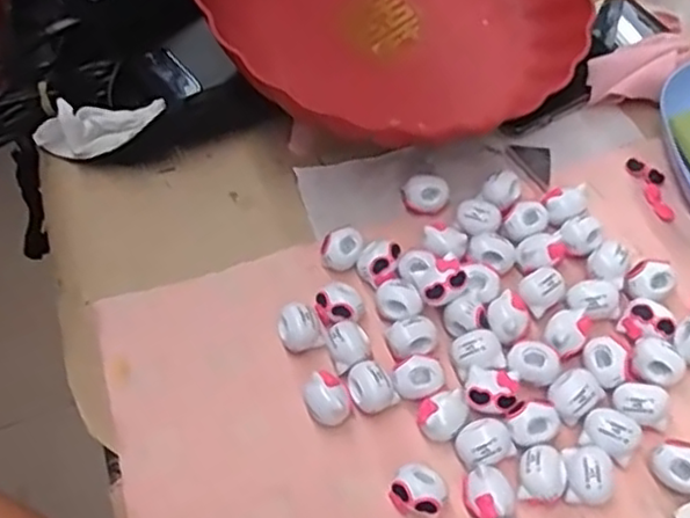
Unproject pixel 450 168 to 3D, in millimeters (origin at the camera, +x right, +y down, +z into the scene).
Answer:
(65, -55, 466)

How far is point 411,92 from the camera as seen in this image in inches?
19.32

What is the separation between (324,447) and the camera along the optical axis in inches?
14.51

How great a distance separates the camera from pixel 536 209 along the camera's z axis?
42.2 centimetres

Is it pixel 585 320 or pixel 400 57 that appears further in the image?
pixel 400 57

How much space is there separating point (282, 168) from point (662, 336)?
241mm

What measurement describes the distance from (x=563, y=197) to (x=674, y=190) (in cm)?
7.1

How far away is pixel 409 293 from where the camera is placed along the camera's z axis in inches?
15.59

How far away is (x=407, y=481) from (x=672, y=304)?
0.180 metres

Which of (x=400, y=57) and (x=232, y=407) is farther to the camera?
(x=400, y=57)

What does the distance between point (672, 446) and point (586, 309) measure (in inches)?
3.09

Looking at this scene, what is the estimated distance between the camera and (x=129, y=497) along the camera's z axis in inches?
14.09

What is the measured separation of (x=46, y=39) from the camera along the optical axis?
513 millimetres

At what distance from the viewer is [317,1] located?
497 mm

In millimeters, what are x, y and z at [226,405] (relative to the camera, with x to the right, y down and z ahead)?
(-62, 77, 386)

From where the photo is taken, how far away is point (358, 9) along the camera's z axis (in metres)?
0.500

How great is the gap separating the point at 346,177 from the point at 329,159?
0.019 meters

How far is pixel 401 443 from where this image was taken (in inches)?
14.45

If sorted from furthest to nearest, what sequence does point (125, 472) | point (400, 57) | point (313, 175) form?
point (400, 57) → point (313, 175) → point (125, 472)

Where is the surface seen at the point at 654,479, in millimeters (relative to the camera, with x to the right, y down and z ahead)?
(147, 105, 350)

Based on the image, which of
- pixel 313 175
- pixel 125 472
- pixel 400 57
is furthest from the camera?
pixel 400 57

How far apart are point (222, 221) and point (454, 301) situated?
0.529 ft
